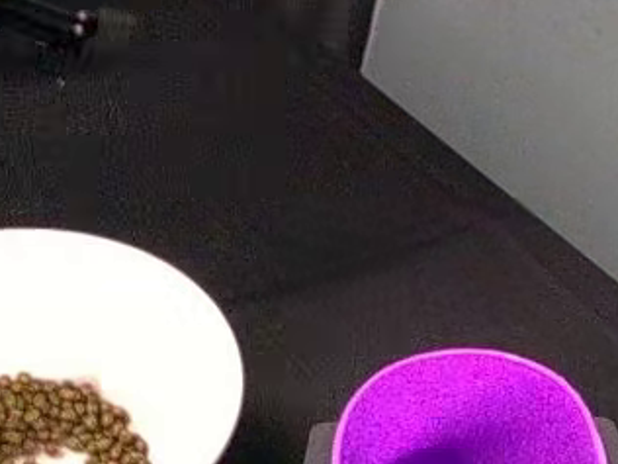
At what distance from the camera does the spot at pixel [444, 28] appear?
94.0 centimetres
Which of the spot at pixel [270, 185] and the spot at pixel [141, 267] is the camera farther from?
The spot at pixel [270, 185]
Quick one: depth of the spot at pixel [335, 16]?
98.5 centimetres
